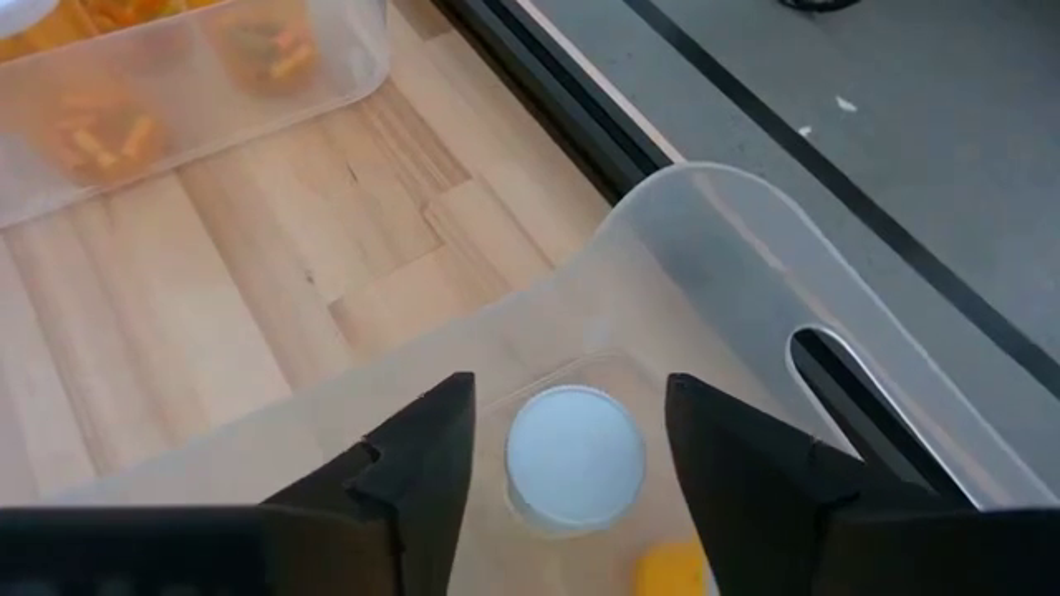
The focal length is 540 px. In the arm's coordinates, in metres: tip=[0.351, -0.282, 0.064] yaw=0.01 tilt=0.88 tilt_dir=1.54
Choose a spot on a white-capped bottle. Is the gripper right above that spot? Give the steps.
White-capped bottle: at (575, 456)
Going straight down, the gripper lands at: (580, 392)
Gap right in the image ≈ -0.003 m
Gap up in the image ≈ -0.015 m
Image right, in the arm's axes = (cos(yaw), sin(yaw)) = (cos(0.01), sin(0.01)) = (1.000, 0.010)
Image up, in the arm's axes = (-sin(yaw), cos(yaw)) = (-0.010, 1.000)
Move = gap right × image right + gap up × image up = -0.003 × (1.000, 0.010) + (-0.015) × (-0.010, 1.000) = (-0.003, -0.015) m
New position = tip + move = (0.351, -0.282) + (-0.003, -0.015) = (0.348, -0.297) m
Distance to move = √((-0.003)² + (-0.015)²) = 0.015 m
Lined up (within 0.02 m)? 0.015 < 0.02, so yes
